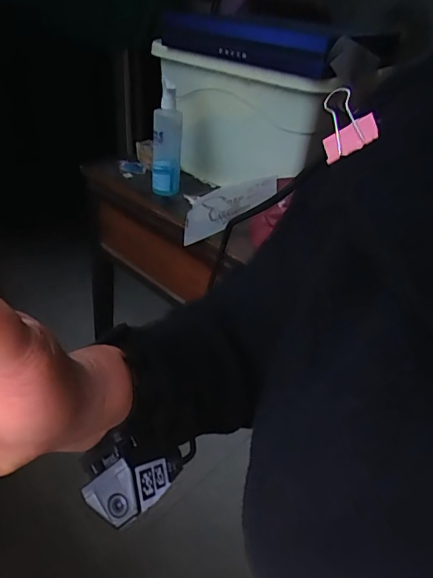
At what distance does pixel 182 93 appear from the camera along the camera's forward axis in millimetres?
1095

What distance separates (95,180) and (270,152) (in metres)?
0.46

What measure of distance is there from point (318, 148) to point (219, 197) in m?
0.23

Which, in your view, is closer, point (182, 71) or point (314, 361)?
point (314, 361)

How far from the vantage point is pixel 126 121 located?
2558 millimetres

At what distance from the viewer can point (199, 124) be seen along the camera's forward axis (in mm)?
1104

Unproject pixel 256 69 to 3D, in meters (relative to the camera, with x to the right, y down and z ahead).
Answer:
(0.079, -0.431, 0.906)

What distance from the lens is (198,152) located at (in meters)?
1.14

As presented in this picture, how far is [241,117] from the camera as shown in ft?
3.09

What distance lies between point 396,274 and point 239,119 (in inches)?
27.68

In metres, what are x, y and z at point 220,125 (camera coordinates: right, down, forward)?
(0.009, -0.385, 1.090)

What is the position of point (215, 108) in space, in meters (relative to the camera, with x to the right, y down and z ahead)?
(-0.002, -0.422, 1.077)

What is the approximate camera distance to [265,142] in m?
0.96

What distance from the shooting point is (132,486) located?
241 millimetres

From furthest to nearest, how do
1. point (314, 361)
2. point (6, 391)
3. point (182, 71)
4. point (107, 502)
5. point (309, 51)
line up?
point (182, 71) > point (309, 51) > point (314, 361) > point (107, 502) > point (6, 391)

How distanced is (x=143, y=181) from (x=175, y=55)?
0.30m

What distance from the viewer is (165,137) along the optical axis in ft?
3.28

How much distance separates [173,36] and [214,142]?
0.798ft

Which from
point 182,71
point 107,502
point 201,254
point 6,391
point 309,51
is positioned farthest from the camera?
point 182,71

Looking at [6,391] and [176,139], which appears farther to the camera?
[176,139]

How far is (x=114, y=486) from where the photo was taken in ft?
0.79

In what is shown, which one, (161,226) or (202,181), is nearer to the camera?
(161,226)

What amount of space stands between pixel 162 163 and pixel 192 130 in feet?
0.47
